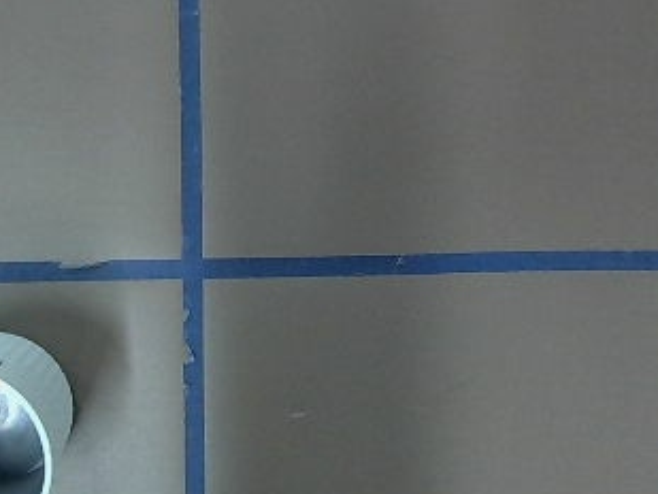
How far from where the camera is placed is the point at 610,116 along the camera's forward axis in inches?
19.56

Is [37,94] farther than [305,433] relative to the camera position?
No

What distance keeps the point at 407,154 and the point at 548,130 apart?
0.226 feet

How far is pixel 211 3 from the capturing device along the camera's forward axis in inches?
18.37

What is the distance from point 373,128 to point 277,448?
16.4 centimetres

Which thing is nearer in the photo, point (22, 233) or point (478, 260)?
point (22, 233)

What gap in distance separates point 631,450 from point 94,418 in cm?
26.9

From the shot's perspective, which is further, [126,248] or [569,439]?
[569,439]

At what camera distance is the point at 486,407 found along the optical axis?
1.645 ft

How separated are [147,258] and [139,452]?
0.10m

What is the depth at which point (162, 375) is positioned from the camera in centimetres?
47.9

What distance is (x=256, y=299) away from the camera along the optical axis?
481 millimetres

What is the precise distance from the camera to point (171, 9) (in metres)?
0.46

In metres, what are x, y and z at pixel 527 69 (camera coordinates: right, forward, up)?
(0.094, 0.489, 0.085)

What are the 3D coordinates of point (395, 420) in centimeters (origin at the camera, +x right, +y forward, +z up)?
(3.2, 49.6, -8.6)

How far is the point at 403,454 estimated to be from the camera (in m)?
0.50

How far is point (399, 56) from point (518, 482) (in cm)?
22.0

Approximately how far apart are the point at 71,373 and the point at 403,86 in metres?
0.21

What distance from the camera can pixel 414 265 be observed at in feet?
1.61

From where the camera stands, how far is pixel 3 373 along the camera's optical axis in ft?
1.26

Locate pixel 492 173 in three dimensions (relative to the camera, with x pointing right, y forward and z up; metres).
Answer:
(0.079, 0.491, 0.035)
